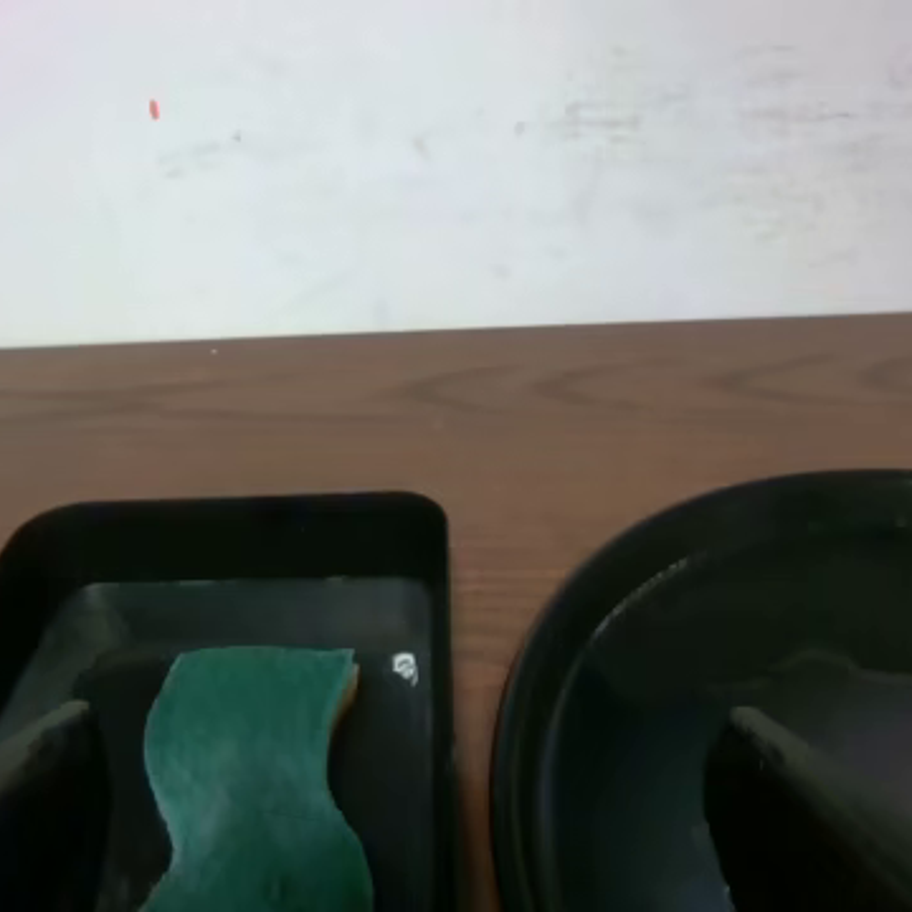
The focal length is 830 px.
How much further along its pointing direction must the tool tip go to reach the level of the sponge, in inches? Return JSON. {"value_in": 5.7}
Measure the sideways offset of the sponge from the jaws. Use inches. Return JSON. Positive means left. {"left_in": 2.1}
